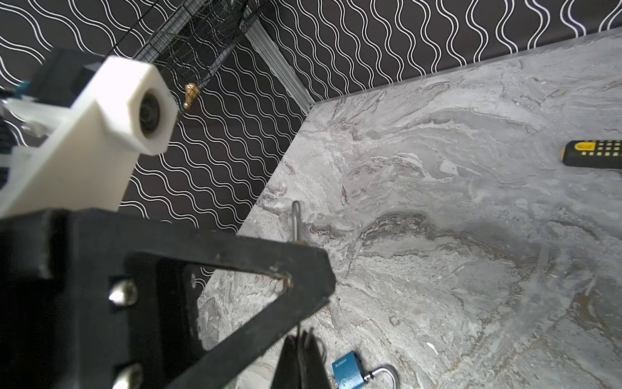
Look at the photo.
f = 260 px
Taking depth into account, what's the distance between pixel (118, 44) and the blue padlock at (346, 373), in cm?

70.1 centimeters

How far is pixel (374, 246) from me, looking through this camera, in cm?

41.5 centimeters

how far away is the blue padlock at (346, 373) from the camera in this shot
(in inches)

12.6 inches

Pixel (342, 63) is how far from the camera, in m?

0.707 meters

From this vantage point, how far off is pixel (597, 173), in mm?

302 millimeters

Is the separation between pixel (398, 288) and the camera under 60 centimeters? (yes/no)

yes

